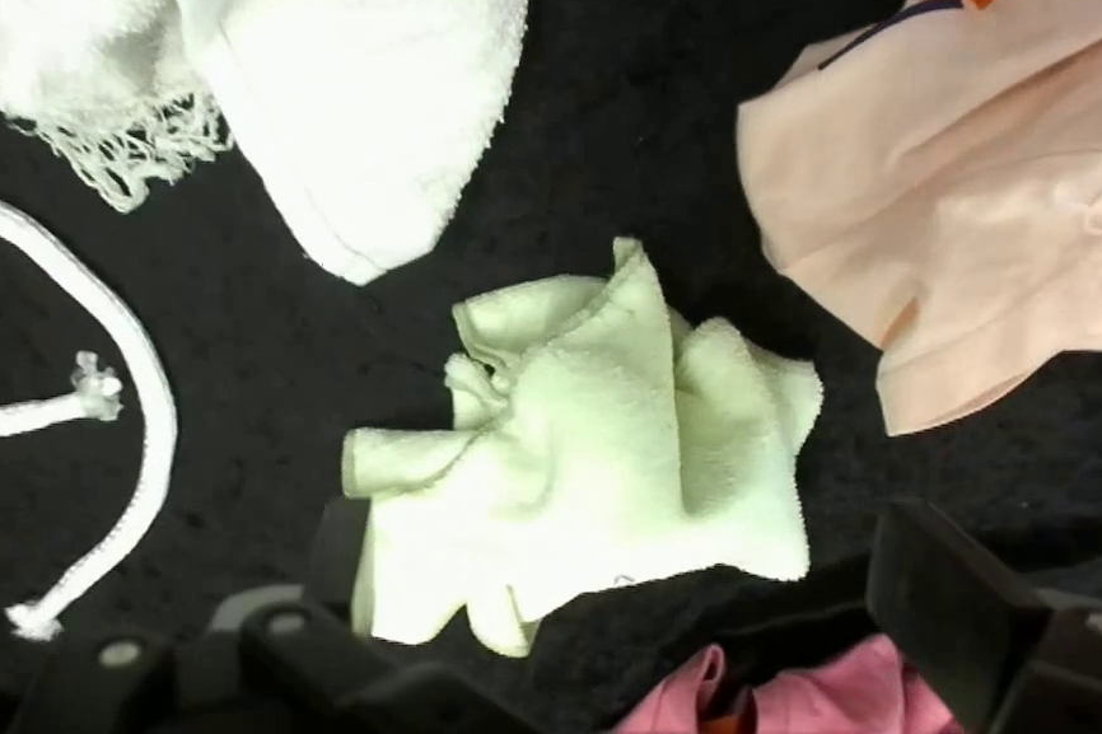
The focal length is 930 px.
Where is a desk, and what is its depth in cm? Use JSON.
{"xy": [256, 361], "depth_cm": 41.8}
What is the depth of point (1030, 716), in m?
0.091
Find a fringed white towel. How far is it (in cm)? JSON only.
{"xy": [396, 106], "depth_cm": 31.8}
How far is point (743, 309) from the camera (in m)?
0.382
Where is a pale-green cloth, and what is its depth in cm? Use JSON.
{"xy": [599, 449], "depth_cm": 32.9}
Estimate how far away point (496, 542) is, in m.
0.362
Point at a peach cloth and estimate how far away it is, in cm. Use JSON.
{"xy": [1019, 220], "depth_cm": 27.1}
